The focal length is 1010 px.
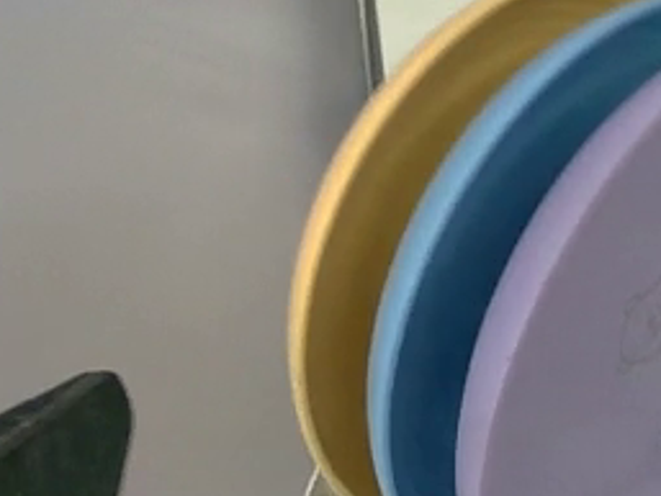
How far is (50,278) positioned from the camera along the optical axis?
375 mm

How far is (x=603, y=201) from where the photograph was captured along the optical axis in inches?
9.26

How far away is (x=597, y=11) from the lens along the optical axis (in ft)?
0.92

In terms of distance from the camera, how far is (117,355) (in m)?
0.39

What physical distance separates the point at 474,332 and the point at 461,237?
2.4cm

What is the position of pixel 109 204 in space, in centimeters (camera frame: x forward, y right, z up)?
(40.4, -8.5, 1.7)

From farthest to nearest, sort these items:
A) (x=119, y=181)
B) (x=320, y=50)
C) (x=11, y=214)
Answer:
1. (x=320, y=50)
2. (x=119, y=181)
3. (x=11, y=214)

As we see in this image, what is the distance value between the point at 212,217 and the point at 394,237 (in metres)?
0.19

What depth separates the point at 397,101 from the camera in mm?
258

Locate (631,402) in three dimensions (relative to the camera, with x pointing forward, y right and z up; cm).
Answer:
(27.4, 8.5, -4.3)

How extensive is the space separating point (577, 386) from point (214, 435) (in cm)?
20.3

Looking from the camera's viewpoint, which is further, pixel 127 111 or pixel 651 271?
pixel 127 111

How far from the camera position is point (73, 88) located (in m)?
0.40

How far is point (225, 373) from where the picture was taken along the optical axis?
0.43 metres

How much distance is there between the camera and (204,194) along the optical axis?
1.467 feet

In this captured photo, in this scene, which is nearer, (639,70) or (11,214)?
(639,70)

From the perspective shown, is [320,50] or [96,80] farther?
[320,50]

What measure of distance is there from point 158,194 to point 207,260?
0.118 feet

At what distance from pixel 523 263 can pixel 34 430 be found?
0.431ft

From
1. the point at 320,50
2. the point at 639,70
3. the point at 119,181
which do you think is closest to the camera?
the point at 639,70

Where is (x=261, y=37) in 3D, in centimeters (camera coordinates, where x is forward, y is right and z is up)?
(50.1, -3.2, 10.3)

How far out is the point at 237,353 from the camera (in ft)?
1.45

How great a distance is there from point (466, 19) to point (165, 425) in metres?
0.21
